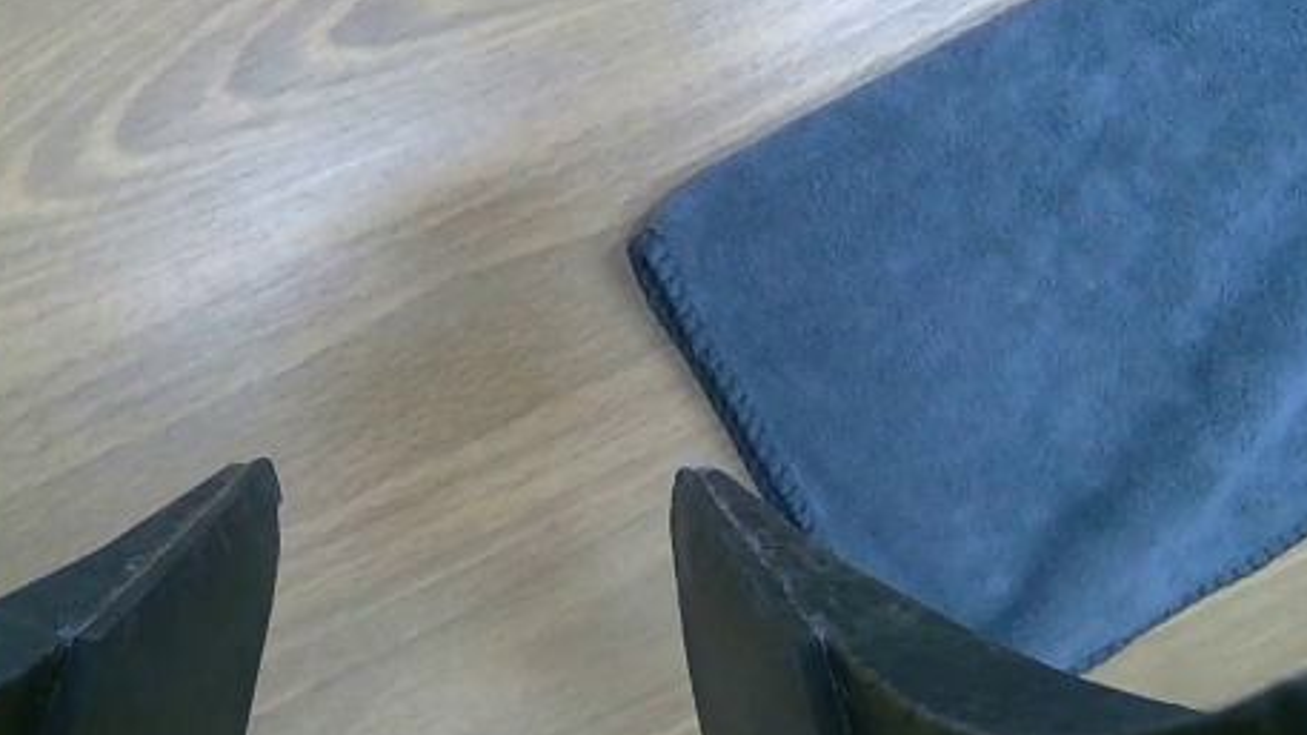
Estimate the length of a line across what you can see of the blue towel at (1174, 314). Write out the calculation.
True span ≈ 13.8 cm
Endpoints: (1015, 13), (1295, 542)
Span in the image = √((1295 − 1015)² + (542 − 13)²) = 599 px
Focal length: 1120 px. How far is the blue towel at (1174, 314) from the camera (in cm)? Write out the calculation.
Depth = focal length × true span ÷ span in the image = 1120 × 13.8 ÷ 599 = 25.8 cm
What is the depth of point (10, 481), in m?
0.240
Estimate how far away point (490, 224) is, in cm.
24.0
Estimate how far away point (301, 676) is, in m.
0.249
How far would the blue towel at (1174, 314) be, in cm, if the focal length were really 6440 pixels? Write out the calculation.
Depth = focal length × true span ÷ span in the image = 6440 × 13.8 ÷ 599 = 148.4 cm
